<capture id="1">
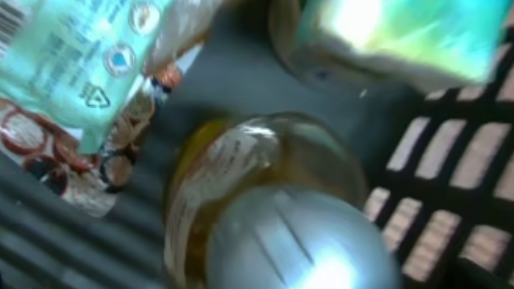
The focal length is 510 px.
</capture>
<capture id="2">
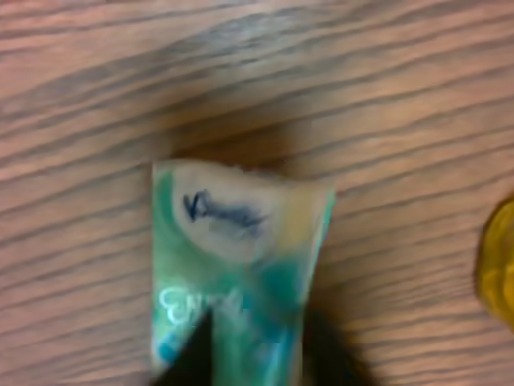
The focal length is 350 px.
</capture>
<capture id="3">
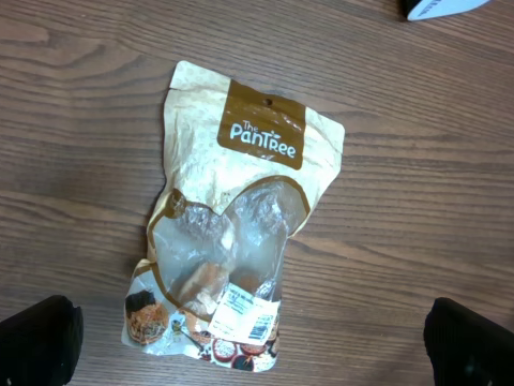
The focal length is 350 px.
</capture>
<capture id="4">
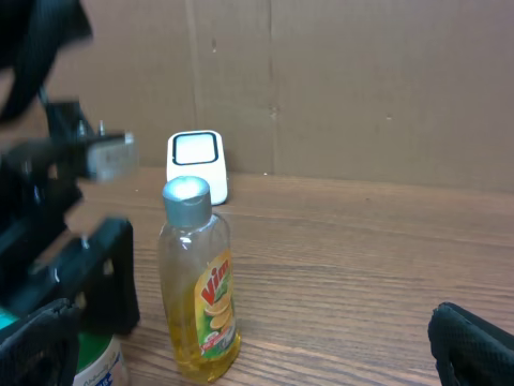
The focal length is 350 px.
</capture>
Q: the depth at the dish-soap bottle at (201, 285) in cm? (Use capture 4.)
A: 24.0
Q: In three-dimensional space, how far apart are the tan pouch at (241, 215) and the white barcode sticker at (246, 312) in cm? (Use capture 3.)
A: 7.5
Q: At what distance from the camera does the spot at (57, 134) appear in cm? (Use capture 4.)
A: 22.6
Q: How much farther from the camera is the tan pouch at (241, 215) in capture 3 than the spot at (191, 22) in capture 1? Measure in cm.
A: 3.8
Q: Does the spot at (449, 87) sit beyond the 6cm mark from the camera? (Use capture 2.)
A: yes
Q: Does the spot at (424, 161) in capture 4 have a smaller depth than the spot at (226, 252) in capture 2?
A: no
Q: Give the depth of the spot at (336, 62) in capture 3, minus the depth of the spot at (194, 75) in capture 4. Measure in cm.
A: -30.5
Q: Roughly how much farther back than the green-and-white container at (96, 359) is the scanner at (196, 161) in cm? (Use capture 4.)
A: 33.2
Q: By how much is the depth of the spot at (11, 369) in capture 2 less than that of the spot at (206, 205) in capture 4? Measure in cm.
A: 9.6
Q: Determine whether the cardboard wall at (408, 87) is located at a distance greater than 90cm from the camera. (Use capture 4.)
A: no
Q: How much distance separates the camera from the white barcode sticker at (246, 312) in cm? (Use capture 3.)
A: 26.5
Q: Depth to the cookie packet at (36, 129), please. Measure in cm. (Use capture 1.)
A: 21.7
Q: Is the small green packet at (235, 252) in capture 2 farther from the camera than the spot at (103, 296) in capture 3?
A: no
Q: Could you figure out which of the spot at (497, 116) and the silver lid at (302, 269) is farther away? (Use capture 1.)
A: spot at (497, 116)
